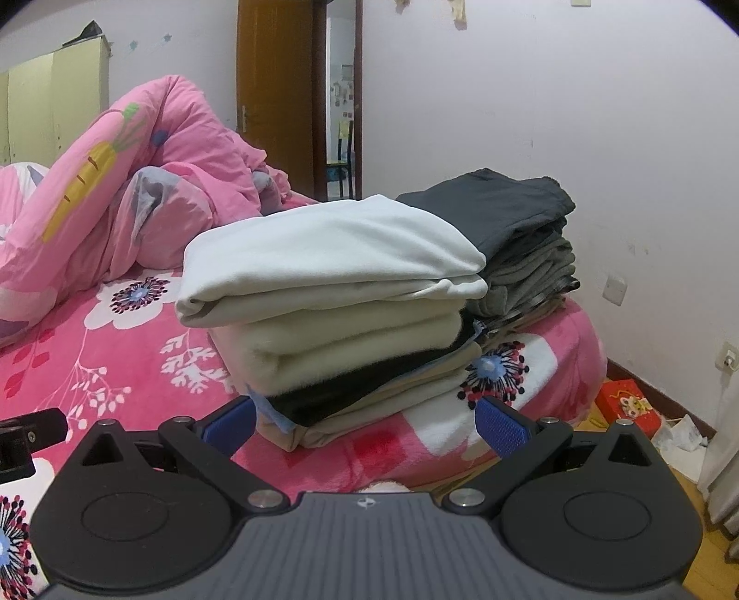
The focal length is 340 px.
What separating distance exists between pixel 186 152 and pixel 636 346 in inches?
58.22

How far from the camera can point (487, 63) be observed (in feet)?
3.458

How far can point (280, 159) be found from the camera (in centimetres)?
232.1

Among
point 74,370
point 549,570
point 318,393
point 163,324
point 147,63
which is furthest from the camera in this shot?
point 147,63

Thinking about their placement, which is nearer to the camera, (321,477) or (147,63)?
(321,477)

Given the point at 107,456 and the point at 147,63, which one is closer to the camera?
the point at 107,456

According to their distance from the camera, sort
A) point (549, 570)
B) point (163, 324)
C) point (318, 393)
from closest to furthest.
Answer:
point (549, 570)
point (318, 393)
point (163, 324)

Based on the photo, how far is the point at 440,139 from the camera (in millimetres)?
1429

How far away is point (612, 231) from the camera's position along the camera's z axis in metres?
0.918

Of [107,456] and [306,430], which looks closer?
[107,456]

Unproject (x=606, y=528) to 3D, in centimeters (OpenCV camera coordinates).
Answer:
(4.2, 3.8, 4.1)

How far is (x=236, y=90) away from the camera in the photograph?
6.527 feet

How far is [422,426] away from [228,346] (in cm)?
18.4

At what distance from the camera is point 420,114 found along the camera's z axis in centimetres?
147.8

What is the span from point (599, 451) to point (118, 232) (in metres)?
0.765

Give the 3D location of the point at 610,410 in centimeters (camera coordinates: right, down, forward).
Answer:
(74.6, 29.0, 83.7)

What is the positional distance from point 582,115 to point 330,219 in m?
1.136

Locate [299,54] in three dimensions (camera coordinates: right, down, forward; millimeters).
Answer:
(-529, -2001, 2033)

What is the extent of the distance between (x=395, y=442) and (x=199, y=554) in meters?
0.260

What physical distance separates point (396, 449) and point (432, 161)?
1540mm

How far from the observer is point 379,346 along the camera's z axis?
0.256m

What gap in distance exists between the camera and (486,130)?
1.207 metres

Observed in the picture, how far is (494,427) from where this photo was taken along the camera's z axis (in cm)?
10.7
